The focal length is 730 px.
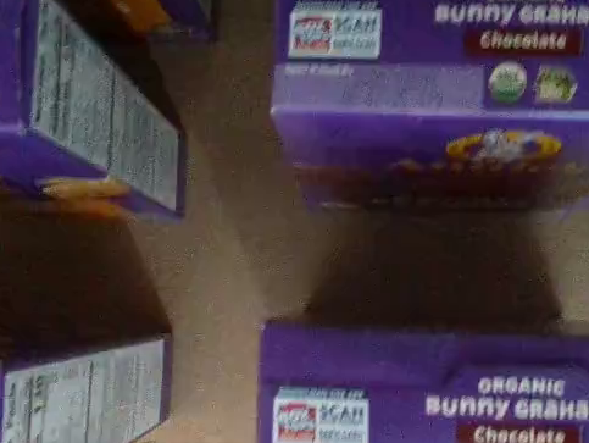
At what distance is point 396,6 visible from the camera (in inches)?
7.86

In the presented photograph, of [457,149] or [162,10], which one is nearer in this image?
[457,149]

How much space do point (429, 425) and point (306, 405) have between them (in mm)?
32

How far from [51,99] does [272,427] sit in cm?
11.7

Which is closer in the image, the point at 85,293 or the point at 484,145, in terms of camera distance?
the point at 484,145

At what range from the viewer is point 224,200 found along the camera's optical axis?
1.324 feet

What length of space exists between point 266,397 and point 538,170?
0.129 metres

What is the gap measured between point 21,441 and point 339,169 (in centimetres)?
13.9

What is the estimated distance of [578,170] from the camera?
25.3 centimetres

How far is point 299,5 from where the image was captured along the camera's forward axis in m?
0.202

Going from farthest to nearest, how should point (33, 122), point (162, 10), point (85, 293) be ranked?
point (85, 293)
point (162, 10)
point (33, 122)

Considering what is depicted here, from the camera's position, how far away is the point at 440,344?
0.620 ft

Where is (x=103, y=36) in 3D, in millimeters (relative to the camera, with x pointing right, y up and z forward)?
(-102, 98, 398)

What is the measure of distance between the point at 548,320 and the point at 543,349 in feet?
0.679

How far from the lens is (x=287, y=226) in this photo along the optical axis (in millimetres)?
400

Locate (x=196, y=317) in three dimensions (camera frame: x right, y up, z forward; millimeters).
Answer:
(-53, -52, 397)

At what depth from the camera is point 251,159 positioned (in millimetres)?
405

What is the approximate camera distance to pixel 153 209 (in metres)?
0.356

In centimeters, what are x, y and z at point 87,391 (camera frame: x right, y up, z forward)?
(-7.4, -6.1, 26.6)

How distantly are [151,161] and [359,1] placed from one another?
162 millimetres

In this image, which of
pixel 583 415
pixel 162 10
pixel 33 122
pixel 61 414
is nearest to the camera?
pixel 583 415

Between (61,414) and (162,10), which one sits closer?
(61,414)

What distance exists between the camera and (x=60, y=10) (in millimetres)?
230
